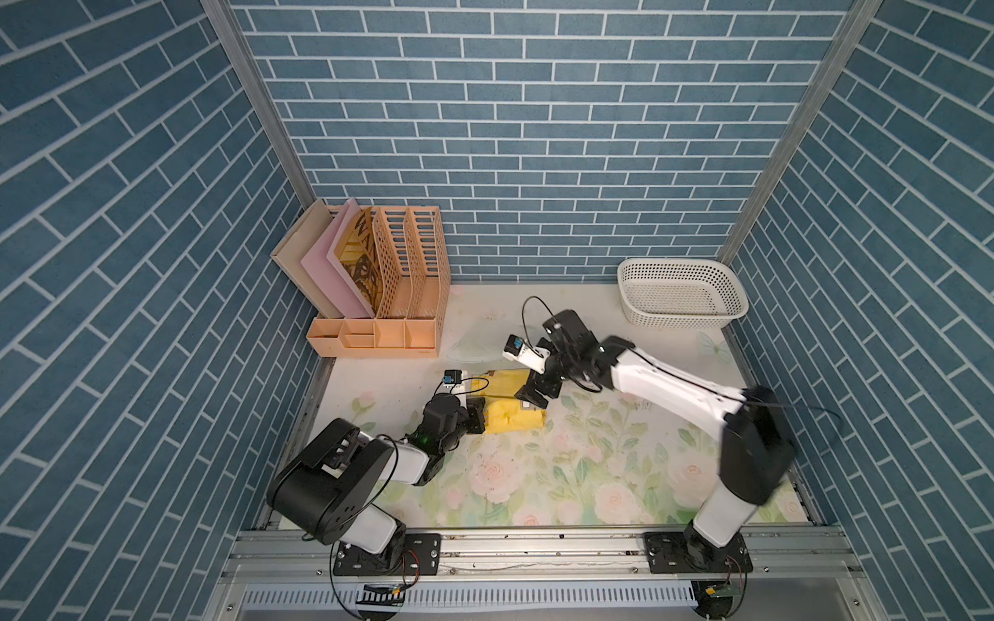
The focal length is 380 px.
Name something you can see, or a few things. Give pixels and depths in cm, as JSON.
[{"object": "white perforated plastic basket", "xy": [663, 291], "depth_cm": 121.5}, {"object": "yellow black patterned book", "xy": [358, 250], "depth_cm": 100.6}, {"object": "pink board", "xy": [325, 263], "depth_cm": 87.7}, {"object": "orange plastic file organizer", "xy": [412, 316], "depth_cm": 108.5}, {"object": "beige board", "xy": [289, 254], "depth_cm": 88.3}]
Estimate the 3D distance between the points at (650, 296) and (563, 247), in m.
0.317
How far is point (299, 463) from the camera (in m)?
0.469
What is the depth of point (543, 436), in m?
0.912
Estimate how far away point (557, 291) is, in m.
1.214
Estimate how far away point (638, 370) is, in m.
0.573
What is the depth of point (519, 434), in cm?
91.4
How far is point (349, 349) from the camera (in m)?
1.028
